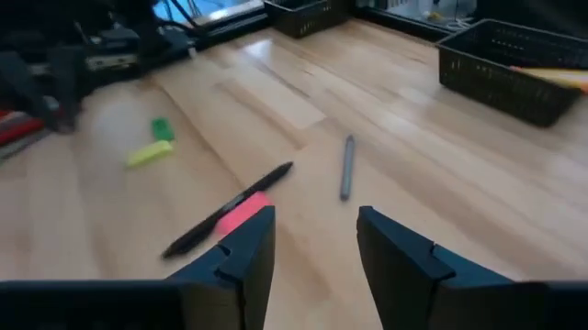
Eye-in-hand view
Suppose the picture is reflected across a vertical line. Would the green eraser at (162, 129) then sit to the left or right of the slim grey pen at (350, 141)?
(A) right
(B) left
Answer: (A)
Measuring the gap starting at the gripper and ending at the slim grey pen at (350, 141), which direction would the ruler point, from the camera's view, right or left?
(A) right
(B) left
Answer: (A)
To slip past the yellow eraser at (158, 149) without contact, should the gripper travel along the left or right part of the frame?
(A) right
(B) left
Answer: (A)
